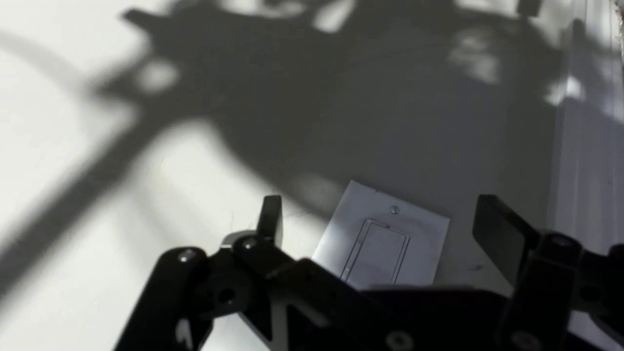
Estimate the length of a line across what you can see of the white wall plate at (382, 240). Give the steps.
Actual size ≈ 8.0 cm
Edge pixels: (328, 224), (436, 266)
Size in the image = √((436 - 328)² + (266 - 224)²) = 116 px
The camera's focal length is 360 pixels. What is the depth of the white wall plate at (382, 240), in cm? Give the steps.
Distance = focal length · actual size / size in the image = 360 · 8.0 / 116 = 24.8 cm
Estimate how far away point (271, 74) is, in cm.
36.1
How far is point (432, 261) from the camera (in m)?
0.249
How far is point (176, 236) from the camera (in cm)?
25.7
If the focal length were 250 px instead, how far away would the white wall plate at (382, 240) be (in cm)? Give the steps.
Distance = focal length · actual size / size in the image = 250 · 8.0 / 116 = 17.2 cm
